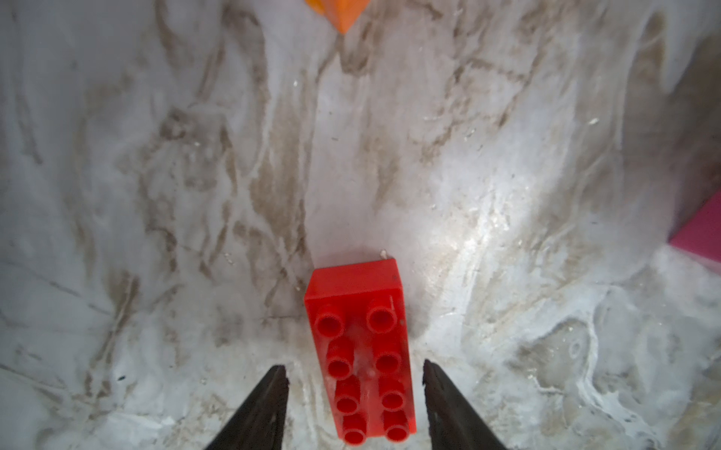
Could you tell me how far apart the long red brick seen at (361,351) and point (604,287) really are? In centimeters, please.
The direct distance between the long red brick seen at (361,351) and point (604,287) works out to 9.6 cm.
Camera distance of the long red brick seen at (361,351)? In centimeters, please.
The distance between the lens and the long red brick seen at (361,351) is 8.6 cm.
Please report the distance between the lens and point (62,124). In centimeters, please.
In this image, the depth of point (62,124) is roughly 8.3 cm.
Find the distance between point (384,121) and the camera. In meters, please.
The camera is separated from point (384,121) by 0.080 m.
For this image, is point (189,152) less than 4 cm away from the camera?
nope
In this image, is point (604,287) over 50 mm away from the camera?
yep
